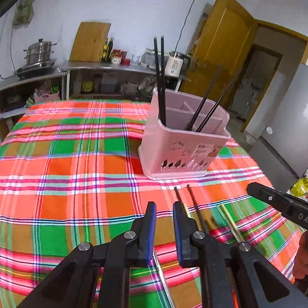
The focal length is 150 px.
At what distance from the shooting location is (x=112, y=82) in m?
1.385

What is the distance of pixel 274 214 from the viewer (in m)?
0.270

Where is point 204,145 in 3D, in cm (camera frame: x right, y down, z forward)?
(8.9, -1.6, 25.5)

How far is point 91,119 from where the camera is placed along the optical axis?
1.237 ft

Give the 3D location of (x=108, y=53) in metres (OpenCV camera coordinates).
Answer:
(-0.478, -1.020, 1.219)

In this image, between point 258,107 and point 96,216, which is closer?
point 96,216

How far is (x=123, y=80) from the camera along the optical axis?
1.465 m

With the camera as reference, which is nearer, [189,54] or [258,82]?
[189,54]

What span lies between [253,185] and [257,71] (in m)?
3.964

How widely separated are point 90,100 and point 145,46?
1.305 meters

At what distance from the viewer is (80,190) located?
0.217m

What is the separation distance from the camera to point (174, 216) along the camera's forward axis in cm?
9.6

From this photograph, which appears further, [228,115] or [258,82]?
[258,82]

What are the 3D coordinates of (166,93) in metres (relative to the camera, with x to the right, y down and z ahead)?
(0.021, -0.115, 0.267)

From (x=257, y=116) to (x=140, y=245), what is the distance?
323.8 centimetres

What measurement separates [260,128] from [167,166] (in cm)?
301.1

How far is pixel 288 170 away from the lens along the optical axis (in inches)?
30.11

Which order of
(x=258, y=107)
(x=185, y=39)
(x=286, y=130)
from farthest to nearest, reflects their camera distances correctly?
(x=258, y=107), (x=185, y=39), (x=286, y=130)

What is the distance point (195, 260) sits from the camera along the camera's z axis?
2.37 inches

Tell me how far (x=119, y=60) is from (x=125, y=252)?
1.578m

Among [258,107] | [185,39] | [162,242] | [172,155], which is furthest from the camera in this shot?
[258,107]

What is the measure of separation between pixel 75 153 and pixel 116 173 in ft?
0.320

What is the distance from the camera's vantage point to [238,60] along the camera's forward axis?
1.438 meters
